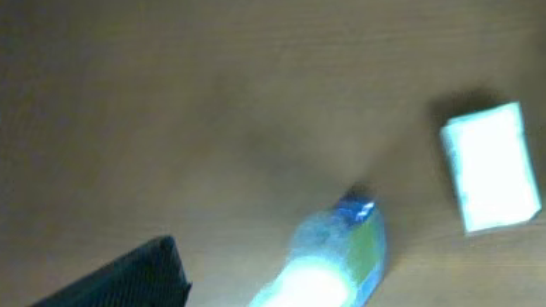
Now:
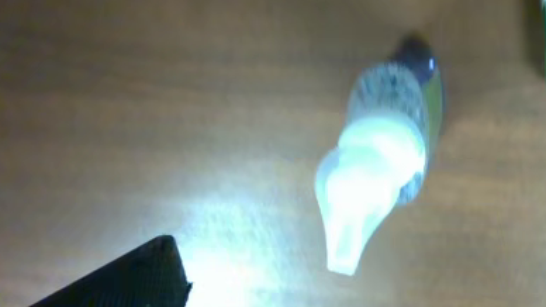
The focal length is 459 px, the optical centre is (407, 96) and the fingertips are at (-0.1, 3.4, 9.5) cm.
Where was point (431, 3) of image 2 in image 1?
[367, 157]
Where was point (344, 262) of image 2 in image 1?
out of view
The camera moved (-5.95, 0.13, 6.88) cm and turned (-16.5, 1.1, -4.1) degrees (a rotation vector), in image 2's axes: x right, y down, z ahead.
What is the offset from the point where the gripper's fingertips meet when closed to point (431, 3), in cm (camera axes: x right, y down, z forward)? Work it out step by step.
Match in image 1: (367, 157)
Lens distortion: small
Corrected for the turn = (367, 157) rotated by (16.5, -1.1, 4.1) degrees = (358, 21)
Disparity in x = 358 - 431 = -73 px
Pixels from centre = 358 - 407 = -49 px
Depth = (focal length * move right - pixels from centre * move ahead) / disparity = (459 * (-5.95) - (-49) * 6.88) / (-73) = (-2731.05 - (-337.12)) / (-73) = -2393.93 / (-73) = 32.8 cm
Right of the camera = (x - centre x) * depth / focal length = (431 - 407) * 32.8 / 459 = 1.7 cm
Down from the camera = (y - centre y) * depth / focal length = (3 - 96) * 32.8 / 459 = -6.6 cm
From the fingertips = (right, down, depth) - fingertips = (1.7, -6.6, 32.8) - (-0.1, 3.4, 9.5) = (1.8, -10.0, 23.3) cm
Is that point where the fingertips would close? no
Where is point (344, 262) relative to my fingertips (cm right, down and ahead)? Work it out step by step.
Match in image 1: out of view, so can't triangulate
Depth ≈ 19.0 cm
Right of the camera = (x - centre x) * depth / focal length = (344 - 407) * 19.0 / 459 = -2.6 cm
Down from the camera = (y - centre y) * depth / focal length = (262 - 96) * 19.0 / 459 = 6.9 cm
From the fingertips = (right, down, depth) - fingertips = (-2.6, 6.9, 19.0) - (-0.1, 3.4, 9.5) = (-2.5, 3.5, 9.5) cm
Is that point where the fingertips would close? no
